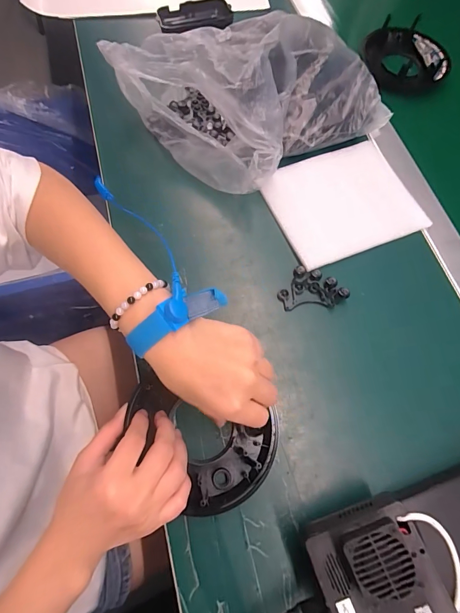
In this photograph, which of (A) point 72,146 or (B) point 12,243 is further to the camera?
(A) point 72,146

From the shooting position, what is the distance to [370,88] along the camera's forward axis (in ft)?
1.44

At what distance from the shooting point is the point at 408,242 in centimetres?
40.1

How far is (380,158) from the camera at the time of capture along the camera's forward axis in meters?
0.43

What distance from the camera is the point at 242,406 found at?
0.818 feet

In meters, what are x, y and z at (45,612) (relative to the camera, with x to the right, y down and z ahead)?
(-0.132, 0.218, 0.260)

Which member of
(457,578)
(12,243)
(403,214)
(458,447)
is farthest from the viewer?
(403,214)

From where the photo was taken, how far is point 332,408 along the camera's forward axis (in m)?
0.34

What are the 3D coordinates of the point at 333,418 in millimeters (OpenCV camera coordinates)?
(96, 103, 334)

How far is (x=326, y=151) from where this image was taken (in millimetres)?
432

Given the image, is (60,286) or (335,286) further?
(60,286)

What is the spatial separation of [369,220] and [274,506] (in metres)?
0.31

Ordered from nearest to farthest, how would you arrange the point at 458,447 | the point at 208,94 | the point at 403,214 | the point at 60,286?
1. the point at 458,447
2. the point at 208,94
3. the point at 403,214
4. the point at 60,286

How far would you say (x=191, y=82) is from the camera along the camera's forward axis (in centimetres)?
37.1

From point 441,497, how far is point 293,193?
323 mm

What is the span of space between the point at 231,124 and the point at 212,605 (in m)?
0.44

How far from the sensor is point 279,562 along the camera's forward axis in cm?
29.4

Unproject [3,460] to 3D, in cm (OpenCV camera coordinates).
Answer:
(-22.4, 15.1, 34.8)

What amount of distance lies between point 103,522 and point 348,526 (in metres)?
0.17

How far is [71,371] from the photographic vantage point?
1.531 feet

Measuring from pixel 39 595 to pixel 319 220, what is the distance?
1.348ft

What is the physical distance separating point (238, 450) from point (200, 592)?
105 millimetres

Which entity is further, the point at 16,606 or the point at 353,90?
the point at 353,90
